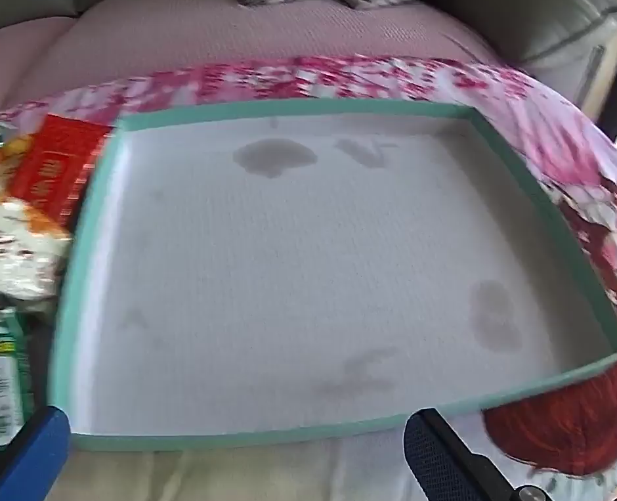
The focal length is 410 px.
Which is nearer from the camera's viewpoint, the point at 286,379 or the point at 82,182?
the point at 286,379

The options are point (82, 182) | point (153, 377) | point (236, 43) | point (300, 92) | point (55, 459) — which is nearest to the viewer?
point (55, 459)

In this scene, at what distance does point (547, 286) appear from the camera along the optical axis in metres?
0.226

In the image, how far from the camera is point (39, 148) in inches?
8.82

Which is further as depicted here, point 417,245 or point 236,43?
point 236,43

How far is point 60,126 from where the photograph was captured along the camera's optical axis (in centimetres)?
23.6

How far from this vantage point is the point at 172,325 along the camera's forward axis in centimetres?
19.3

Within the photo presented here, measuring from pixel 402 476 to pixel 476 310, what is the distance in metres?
0.102

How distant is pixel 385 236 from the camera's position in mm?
243

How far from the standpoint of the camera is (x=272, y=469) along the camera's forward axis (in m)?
0.153

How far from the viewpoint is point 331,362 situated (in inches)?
7.39

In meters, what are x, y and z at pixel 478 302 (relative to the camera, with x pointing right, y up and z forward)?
(0.099, -0.027, 0.216)

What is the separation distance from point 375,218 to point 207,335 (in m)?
0.127

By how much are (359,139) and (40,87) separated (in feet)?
1.352

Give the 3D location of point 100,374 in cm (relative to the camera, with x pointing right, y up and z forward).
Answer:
(-10.0, -6.0, 17.1)

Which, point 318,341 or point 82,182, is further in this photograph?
point 82,182

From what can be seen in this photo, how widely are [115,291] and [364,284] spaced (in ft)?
0.448

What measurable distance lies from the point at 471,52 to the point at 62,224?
22.84 inches

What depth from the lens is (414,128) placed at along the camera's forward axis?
0.320 meters

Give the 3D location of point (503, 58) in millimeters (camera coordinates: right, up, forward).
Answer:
(319, 304, 534)

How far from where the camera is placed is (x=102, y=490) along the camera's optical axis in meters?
0.135

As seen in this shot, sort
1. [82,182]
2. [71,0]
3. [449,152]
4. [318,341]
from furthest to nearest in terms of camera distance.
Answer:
1. [71,0]
2. [449,152]
3. [82,182]
4. [318,341]

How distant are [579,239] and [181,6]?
609 mm
